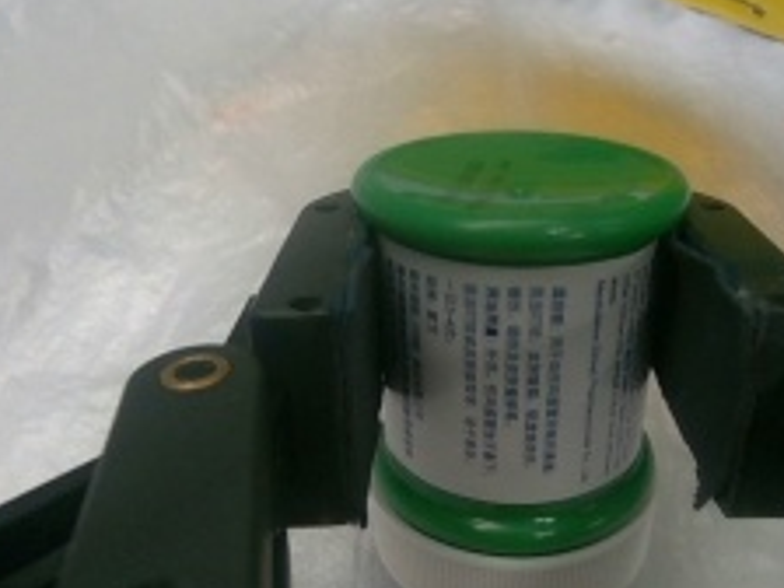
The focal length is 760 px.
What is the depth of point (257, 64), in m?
0.180
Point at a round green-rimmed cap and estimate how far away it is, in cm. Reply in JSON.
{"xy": [512, 211], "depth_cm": 7.7}
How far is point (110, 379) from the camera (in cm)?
12.5
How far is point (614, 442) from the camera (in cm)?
9.0
